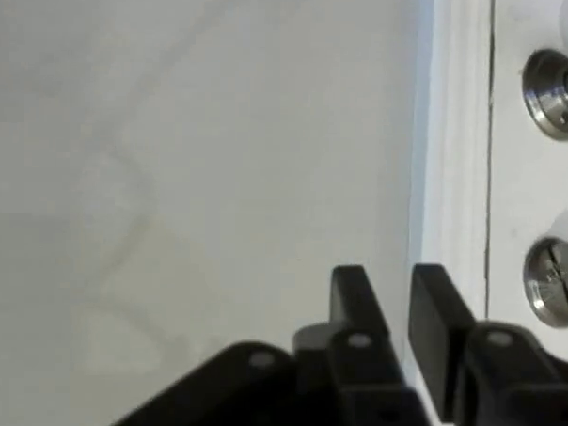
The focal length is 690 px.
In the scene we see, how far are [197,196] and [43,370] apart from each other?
0.383 ft

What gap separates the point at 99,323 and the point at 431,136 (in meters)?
0.240

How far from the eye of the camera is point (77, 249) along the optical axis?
12.83 inches

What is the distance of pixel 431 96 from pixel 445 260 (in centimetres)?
11.0

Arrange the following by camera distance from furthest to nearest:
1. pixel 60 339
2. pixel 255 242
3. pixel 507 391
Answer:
pixel 255 242 → pixel 60 339 → pixel 507 391

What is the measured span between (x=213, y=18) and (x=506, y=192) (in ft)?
0.769

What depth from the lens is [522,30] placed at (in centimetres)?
53.9

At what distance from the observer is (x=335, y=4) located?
1.454 ft

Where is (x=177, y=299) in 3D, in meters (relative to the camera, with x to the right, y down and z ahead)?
(-0.053, 0.043, 0.342)

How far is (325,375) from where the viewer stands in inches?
4.83

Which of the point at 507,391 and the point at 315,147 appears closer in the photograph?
the point at 507,391

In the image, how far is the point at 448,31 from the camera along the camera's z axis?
481mm

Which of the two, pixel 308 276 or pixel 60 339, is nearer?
pixel 60 339

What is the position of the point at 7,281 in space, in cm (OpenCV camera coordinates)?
(-12.5, 3.1, 30.8)

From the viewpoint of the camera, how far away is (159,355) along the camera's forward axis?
0.330 meters

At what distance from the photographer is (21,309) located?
0.307 meters

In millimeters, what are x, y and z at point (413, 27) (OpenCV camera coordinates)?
(87, -125, 476)

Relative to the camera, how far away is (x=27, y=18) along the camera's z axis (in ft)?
1.121

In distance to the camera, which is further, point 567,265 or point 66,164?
point 567,265

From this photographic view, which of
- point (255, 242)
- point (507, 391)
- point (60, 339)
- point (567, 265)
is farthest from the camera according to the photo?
point (567, 265)

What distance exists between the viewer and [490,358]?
12.2cm

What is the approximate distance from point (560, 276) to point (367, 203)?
0.515 ft

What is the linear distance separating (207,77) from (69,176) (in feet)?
0.322
